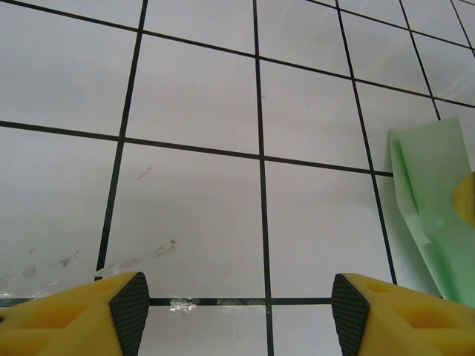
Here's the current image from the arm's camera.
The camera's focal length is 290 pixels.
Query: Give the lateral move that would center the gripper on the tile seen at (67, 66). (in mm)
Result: 120 left
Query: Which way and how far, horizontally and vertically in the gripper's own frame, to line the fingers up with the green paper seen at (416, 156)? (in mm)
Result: 158 right / 24 down
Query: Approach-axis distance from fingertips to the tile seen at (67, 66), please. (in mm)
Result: 148
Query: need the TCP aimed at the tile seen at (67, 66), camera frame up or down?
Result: up
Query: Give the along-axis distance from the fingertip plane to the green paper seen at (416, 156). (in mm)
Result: 173
